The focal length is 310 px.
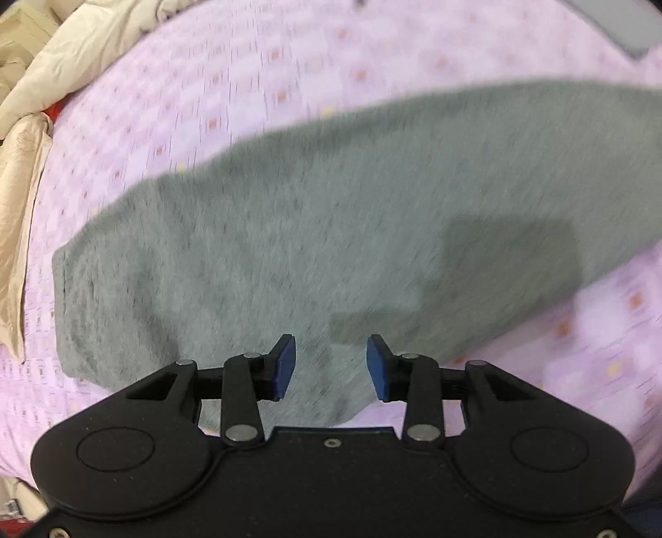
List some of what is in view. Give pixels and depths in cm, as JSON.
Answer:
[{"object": "pink patterned bed sheet", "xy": [232, 91], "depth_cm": 28.0}]

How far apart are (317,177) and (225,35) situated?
0.319 metres

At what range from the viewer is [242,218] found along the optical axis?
223 millimetres

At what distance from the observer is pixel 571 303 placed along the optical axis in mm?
158

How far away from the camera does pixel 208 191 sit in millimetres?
231

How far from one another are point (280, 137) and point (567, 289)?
233 mm

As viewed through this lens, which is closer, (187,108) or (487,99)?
(487,99)

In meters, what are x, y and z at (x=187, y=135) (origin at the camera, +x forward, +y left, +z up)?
(0.281, 0.153, 0.145)

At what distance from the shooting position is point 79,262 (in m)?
0.255

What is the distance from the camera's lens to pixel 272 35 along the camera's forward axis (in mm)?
292

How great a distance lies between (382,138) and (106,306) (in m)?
0.282

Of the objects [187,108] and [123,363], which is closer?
[123,363]

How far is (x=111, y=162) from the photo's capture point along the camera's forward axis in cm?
31.5

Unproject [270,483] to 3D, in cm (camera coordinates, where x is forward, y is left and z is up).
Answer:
(4.7, 1.1, -3.9)

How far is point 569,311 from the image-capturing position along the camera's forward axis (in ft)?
0.515

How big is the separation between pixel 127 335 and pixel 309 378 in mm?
168

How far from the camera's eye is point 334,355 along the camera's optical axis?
187mm

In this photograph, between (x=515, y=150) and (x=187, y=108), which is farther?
(x=187, y=108)
